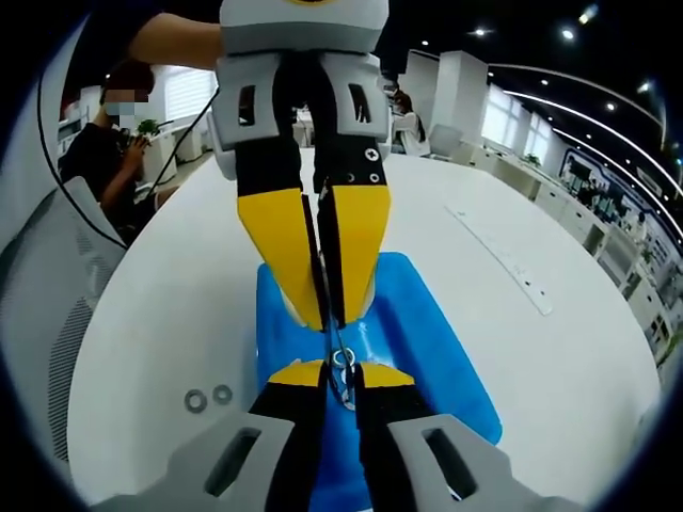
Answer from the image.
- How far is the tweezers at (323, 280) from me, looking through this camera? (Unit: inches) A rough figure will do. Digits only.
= 3
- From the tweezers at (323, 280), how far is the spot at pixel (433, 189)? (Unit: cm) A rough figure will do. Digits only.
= 52
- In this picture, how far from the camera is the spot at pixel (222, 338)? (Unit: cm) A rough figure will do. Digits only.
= 16
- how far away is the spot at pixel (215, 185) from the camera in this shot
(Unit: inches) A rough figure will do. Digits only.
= 16
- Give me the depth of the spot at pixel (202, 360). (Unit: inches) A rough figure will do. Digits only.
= 6
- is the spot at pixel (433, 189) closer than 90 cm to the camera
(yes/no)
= yes
